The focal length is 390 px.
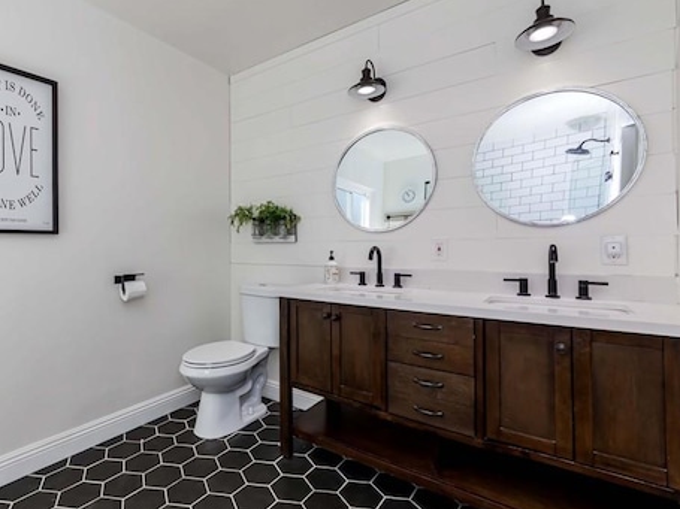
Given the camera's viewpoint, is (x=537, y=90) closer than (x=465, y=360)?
No

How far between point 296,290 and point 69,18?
6.37 feet

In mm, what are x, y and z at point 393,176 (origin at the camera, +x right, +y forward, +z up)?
(302, 2273, 456)

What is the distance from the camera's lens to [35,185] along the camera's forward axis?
1848 mm

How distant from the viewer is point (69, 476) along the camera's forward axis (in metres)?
1.84

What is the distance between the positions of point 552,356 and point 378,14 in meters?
2.04

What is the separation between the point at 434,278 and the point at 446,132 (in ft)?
2.59

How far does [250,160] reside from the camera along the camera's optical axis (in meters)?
2.89

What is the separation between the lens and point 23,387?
1.84 m

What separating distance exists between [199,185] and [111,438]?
1694 mm

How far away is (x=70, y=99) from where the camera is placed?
1.99 m

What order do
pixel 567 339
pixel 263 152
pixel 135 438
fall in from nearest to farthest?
pixel 567 339 → pixel 135 438 → pixel 263 152

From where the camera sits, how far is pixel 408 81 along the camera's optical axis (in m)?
2.21

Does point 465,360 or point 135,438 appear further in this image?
point 135,438

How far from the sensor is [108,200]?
85.9 inches

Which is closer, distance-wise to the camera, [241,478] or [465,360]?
[465,360]

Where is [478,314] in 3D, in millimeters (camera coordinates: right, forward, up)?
(516, 1521, -223)

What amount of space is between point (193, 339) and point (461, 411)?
6.21ft

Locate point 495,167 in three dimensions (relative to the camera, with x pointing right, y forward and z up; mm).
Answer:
(760, 1975, 434)

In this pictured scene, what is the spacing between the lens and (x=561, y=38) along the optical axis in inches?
66.8

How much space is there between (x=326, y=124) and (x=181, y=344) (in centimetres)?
179

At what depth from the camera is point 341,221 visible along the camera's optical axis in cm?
248

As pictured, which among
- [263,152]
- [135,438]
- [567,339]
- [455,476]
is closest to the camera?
[567,339]
